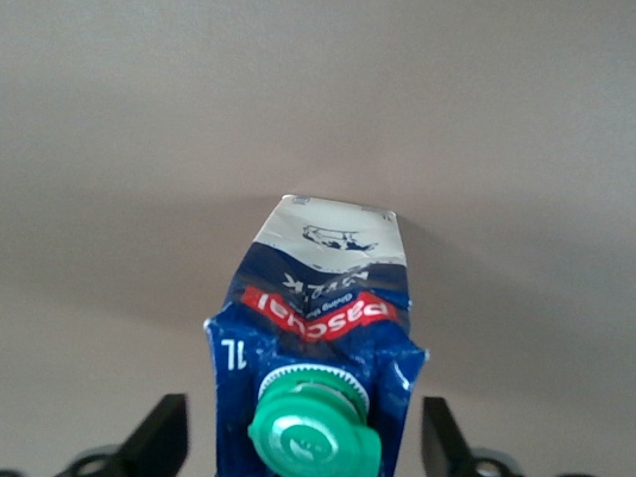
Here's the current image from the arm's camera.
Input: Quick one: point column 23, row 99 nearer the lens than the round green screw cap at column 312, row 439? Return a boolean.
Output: False
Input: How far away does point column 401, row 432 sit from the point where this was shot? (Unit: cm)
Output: 12.5 cm.
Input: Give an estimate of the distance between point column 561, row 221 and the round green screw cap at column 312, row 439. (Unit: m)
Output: 0.243 m.
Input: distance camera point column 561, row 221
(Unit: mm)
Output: 289 mm.
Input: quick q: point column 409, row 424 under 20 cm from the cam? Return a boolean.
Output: False
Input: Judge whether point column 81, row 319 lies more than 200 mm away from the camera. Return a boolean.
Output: True
